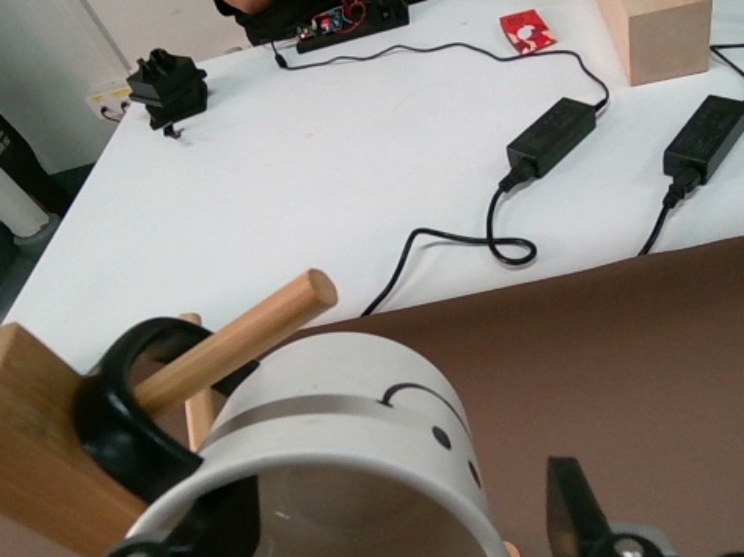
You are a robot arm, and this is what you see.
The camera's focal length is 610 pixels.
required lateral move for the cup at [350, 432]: left
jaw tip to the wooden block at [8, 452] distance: 9.2 cm
